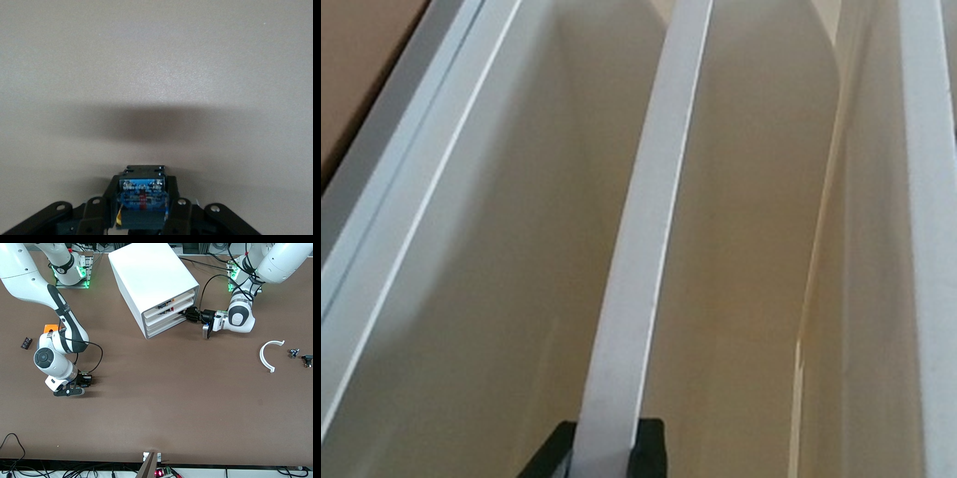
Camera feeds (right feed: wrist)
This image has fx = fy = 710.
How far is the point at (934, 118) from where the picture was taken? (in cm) From where the picture was taken, the point at (934, 118) is about 17.3 centimeters away.
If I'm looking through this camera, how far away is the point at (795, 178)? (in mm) The point at (795, 178) has a depth from the camera of 326 millimeters.
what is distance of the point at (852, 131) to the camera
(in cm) The distance from the camera to the point at (852, 131) is 27.8 centimeters.
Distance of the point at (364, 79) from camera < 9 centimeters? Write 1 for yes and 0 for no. 0
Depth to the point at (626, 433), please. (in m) The point at (626, 433) lies at roughly 0.141 meters from the camera.
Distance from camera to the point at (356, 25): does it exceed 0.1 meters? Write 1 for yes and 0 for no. 1
